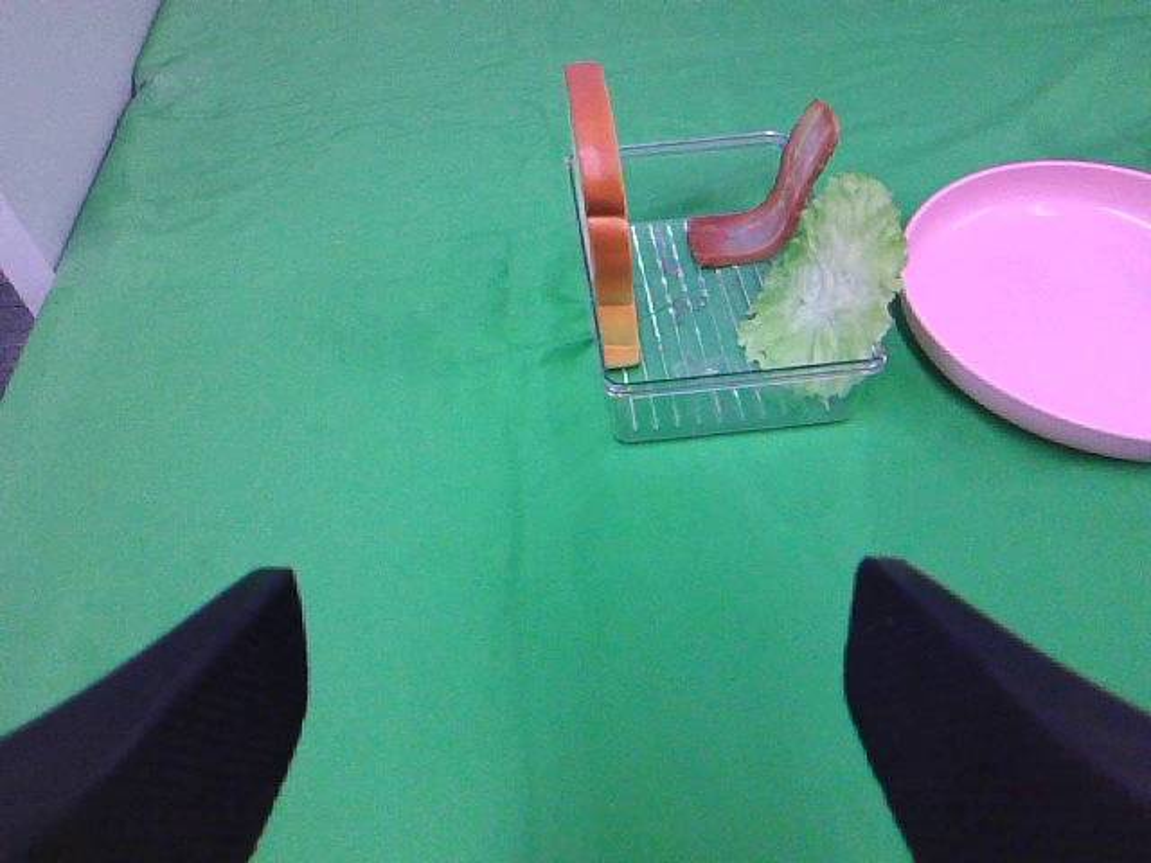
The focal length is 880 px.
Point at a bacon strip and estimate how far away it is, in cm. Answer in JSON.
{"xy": [732, 238], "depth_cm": 54.0}
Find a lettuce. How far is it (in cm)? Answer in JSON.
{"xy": [833, 283], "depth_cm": 45.8}
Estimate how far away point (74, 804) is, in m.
0.067
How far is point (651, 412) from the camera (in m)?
0.432
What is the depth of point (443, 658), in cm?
37.6
